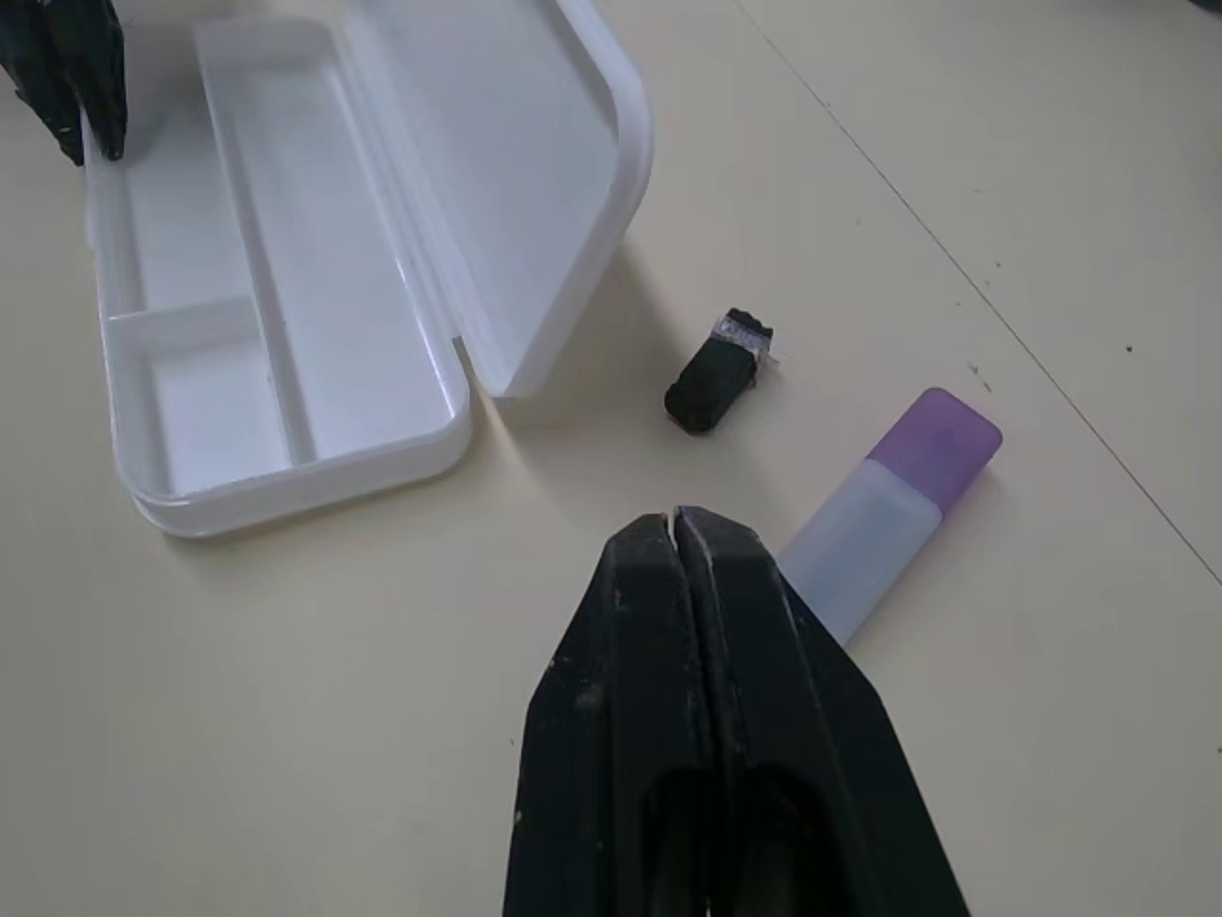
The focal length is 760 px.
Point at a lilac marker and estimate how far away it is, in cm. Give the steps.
Position in the image: (867, 533)
Endpoints: (848, 477), (925, 540)
Span in pixels = sqrt((925 - 848)^2 + (540 - 477)^2) = 99 px
Physical span ≈ 2.5 cm
Depth = focal length * physical span / span in pixels = 760 * 2.5 / 99 = 19.2 cm
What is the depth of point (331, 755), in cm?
16.6
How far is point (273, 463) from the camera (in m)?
0.197
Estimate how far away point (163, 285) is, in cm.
22.3
